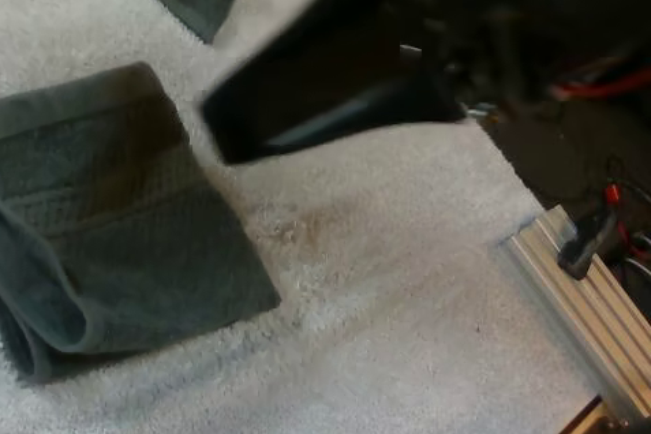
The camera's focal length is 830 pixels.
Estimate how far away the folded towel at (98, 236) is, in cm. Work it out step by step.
Physical size: about 14.5 cm
Edge pixels: (23, 93), (157, 348)
Size in pixels = sqrt((157 - 23)^2 + (348 - 93)^2) = 288 px
Distance from the camera = focal length * physical size / size in pixels = 830 * 14.5 / 288 = 41.8 cm
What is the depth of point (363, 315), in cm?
50.5
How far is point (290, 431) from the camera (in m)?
0.444
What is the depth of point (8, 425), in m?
0.363
